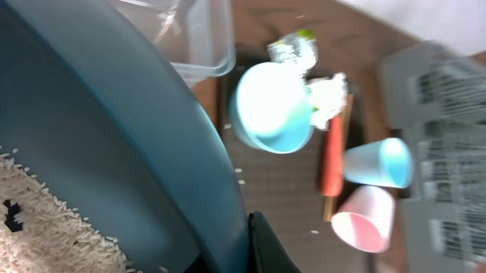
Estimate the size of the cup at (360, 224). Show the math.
Real span: about 10.1 cm
Opposite edges: (357, 248), (367, 186)
Apparent span = sqrt((367 - 357)^2 + (248 - 186)^2) = 63 px
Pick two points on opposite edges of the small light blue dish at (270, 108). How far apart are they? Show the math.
Real span: about 11.6 cm
Opposite edges: (228, 110), (311, 106)
Apparent span = sqrt((311 - 228)^2 + (110 - 106)^2) = 83 px
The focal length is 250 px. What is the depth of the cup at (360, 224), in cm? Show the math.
Distance from the camera = focal length * real span / apparent span = 250 * 10.1 / 63 = 40.1 cm
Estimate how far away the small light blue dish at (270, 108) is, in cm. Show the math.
Distance from the camera = focal length * real span / apparent span = 250 * 11.6 / 83 = 34.9 cm
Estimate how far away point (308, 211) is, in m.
0.37
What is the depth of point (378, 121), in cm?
52.3
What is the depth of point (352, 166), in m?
0.40
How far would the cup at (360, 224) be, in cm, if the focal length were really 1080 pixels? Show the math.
Distance from the camera = focal length * real span / apparent span = 1080 * 10.1 / 63 = 173.1 cm
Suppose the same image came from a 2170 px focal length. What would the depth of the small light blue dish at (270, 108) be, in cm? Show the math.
Distance from the camera = focal length * real span / apparent span = 2170 * 11.6 / 83 = 303.3 cm
